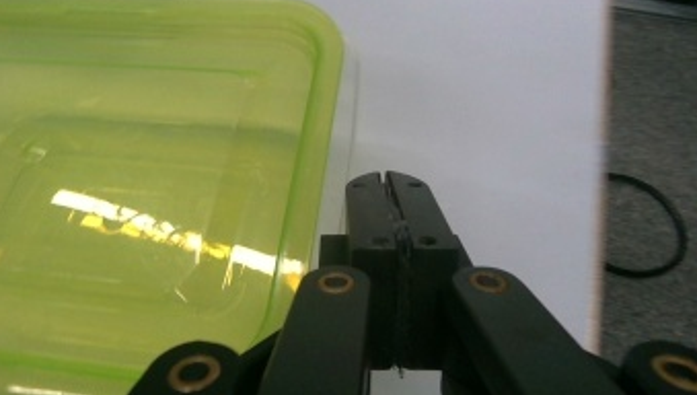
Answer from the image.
### How much distance separates the camera from the green container at (116,186), in millimeters? Just the number.
163

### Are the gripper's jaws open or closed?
The gripper's jaws are closed, or very nearly so.

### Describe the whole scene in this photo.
A black two-fingered gripper reaches over a white surface, next to a see-through plastic container that catches bright reflections. To the right, past the edge of the surface, a dark cable lies curved on a grey floor.

### depth from camera for the point at (50,19)
Measure in millimeters. Just the number.
199

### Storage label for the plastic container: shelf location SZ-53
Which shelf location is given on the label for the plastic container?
The label gives the shelf location as SZ-53.

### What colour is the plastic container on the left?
Translucent lime green

